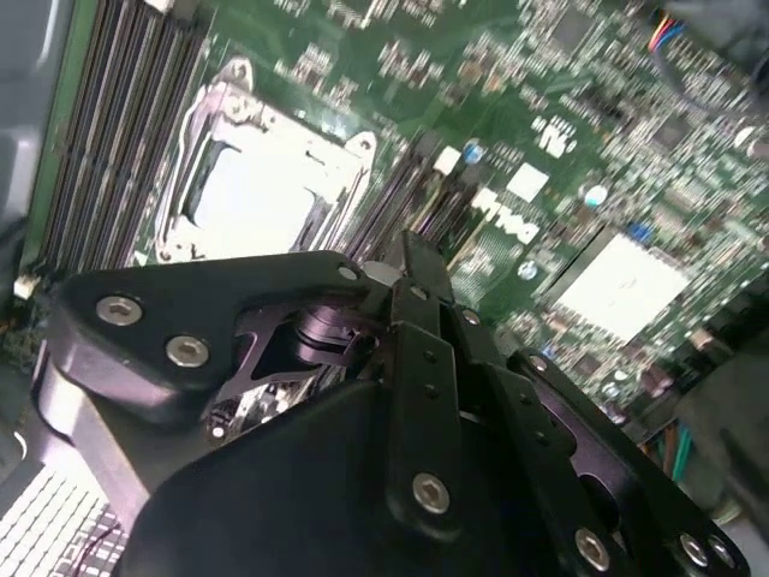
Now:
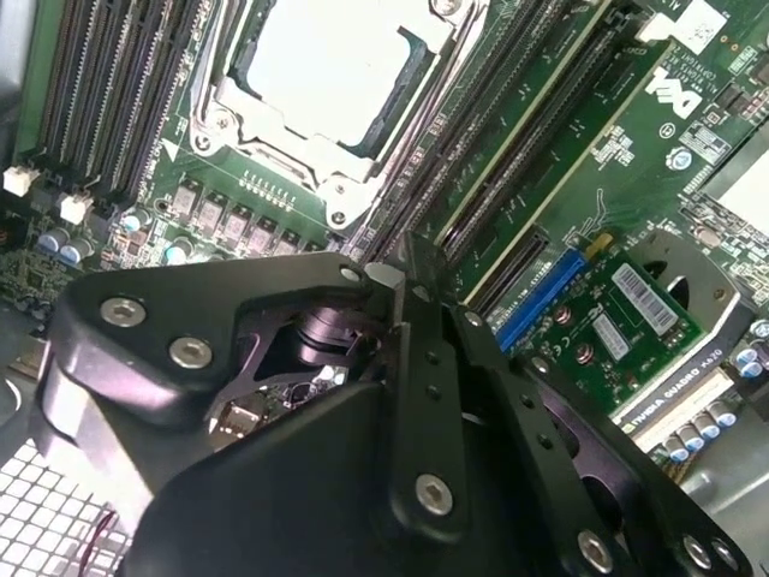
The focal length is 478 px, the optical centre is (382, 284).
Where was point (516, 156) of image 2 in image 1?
hidden
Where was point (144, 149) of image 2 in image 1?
[121, 259]
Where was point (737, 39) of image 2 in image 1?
[557, 191]
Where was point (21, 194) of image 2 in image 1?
[26, 297]
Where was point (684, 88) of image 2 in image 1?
[524, 222]
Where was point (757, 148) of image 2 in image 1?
[584, 263]
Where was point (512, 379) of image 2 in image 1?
on the gripper
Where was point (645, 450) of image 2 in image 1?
hidden
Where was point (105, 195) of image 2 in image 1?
hidden
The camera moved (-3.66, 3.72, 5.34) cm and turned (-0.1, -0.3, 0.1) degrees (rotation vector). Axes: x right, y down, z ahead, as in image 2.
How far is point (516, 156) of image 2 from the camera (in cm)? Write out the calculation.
Same point in image 1: hidden, so can't triangulate
Depth ≈ 16.7 cm
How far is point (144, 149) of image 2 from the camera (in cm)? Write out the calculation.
Same point in image 1: (121, 259)
Lens distortion: small
With the camera's turn undone = (121, 259) rotated by (0.1, 0.3, -0.1) degrees = (124, 259)
Parallax in y = 259 − 149 = 110 px
Pixels from centre = 259 − 284 = -25 px
Depth = (focal length × move down − pixels from centre × move ahead) ÷ parallax = (478 × 3.72 − (-25) × 5.34) ÷ 110 = (1778.16 − (-133.5)) ÷ 110 = 1911.66 ÷ 110 = 17.4 cm
